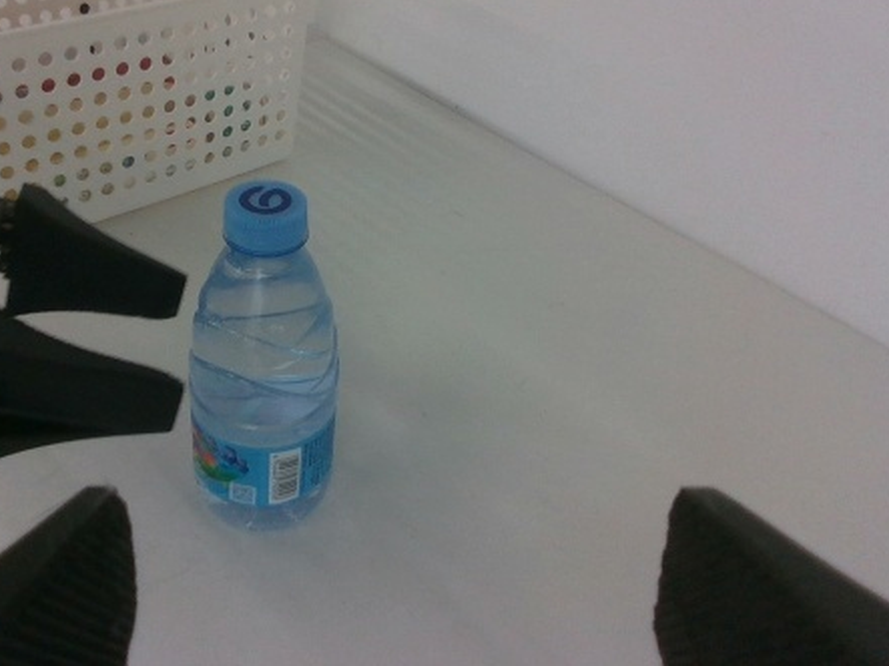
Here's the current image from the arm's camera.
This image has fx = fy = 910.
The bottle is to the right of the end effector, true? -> No.
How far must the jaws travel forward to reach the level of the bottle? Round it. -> 22 centimetres.
